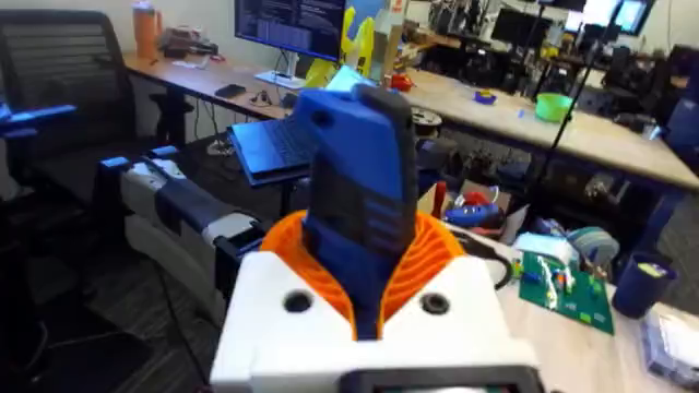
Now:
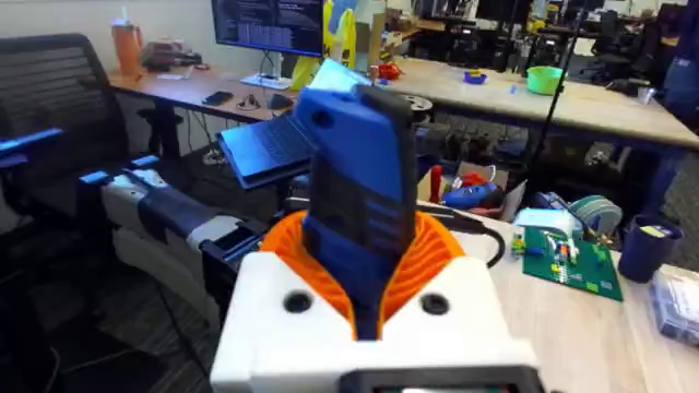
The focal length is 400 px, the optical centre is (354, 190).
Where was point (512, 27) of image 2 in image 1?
[527, 52]
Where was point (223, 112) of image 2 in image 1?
[235, 106]
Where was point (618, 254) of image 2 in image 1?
[613, 288]
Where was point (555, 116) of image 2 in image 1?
[560, 144]
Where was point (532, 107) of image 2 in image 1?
[538, 133]
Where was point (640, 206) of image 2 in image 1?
[637, 242]
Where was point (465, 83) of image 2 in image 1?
[475, 102]
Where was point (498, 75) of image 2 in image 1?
[508, 98]
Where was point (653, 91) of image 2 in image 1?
[658, 129]
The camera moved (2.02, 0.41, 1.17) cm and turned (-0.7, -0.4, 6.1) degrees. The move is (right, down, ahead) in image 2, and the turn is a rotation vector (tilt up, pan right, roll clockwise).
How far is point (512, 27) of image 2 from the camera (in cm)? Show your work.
Same point in image 1: (527, 52)
Lens distortion: small
Without the rotation = (527, 52) rotated by (0.7, 0.4, -6.1) degrees = (515, 28)
Disparity in x = 515 − 512 = 3 px, too small to triangulate
Depth ≈ 484.9 cm
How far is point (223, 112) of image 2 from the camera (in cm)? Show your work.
Same point in image 1: (235, 106)
Lens distortion: small
Without the rotation = (235, 106) rotated by (0.7, 0.4, -6.1) degrees = (229, 114)
Disparity in x = 229 − 223 = 6 px, too small to triangulate
Depth ≈ 166.6 cm
